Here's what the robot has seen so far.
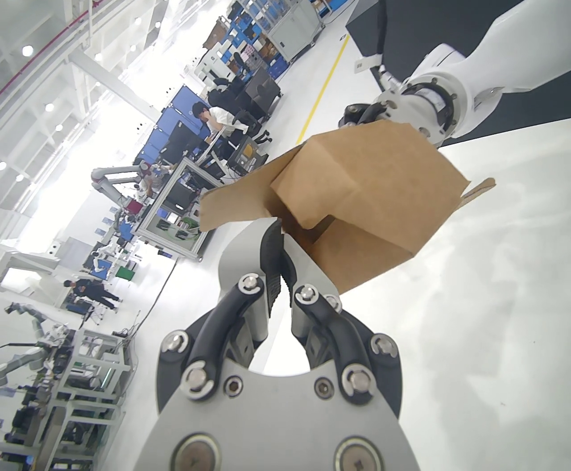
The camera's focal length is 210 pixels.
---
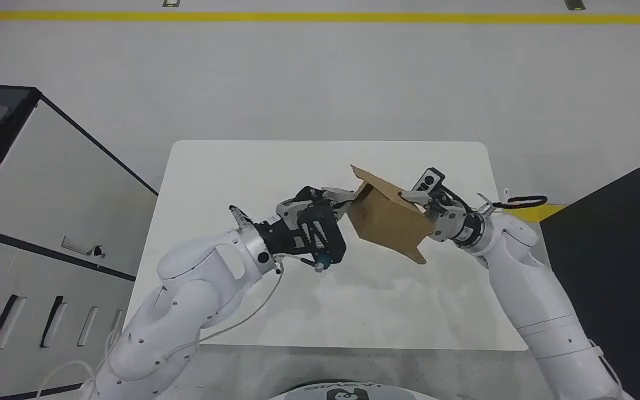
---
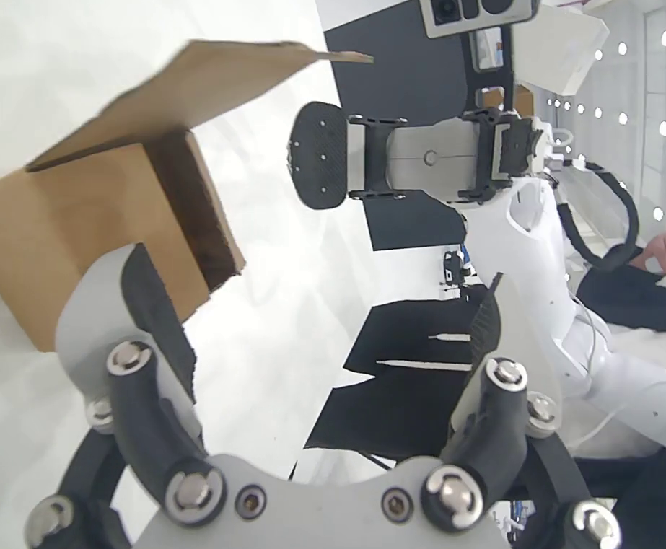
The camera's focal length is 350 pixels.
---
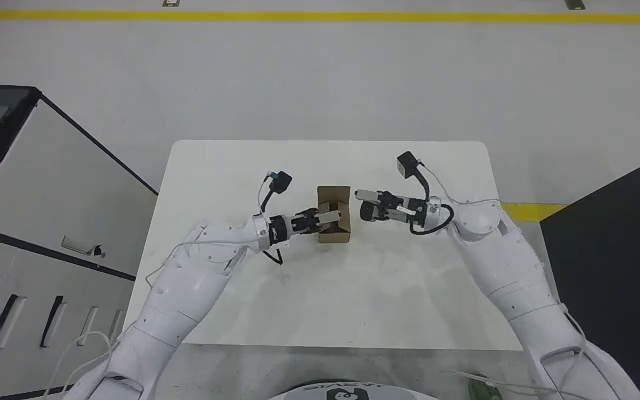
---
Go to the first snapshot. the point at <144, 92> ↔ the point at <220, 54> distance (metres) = 4.05
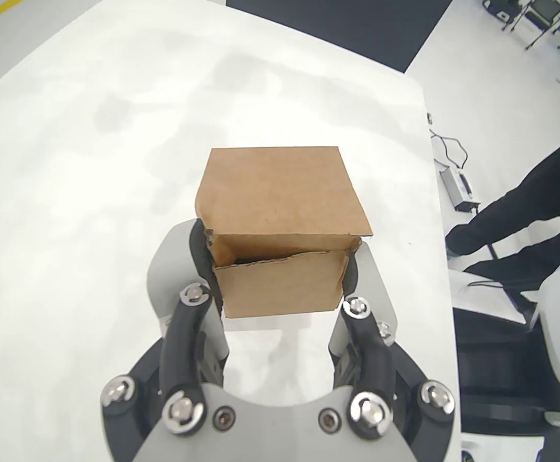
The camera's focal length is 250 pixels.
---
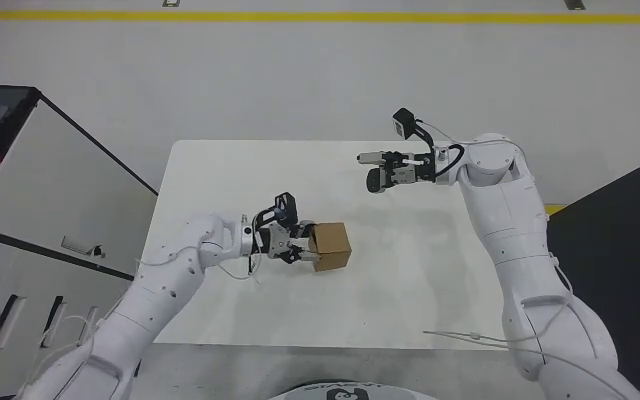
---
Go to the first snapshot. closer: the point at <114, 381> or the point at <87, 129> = point at <114, 381>
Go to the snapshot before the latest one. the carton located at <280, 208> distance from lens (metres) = 0.12
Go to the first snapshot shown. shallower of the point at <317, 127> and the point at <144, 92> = point at <317, 127>
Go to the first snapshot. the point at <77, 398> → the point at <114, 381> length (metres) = 0.52
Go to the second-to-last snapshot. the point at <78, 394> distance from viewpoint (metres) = 0.16
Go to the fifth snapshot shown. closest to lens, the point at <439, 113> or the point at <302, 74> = point at <302, 74>
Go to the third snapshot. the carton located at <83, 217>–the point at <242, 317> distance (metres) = 0.20
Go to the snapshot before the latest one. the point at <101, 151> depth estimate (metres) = 0.26
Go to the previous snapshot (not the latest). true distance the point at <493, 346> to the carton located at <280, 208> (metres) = 0.78
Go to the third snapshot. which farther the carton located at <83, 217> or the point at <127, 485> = point at <127, 485>
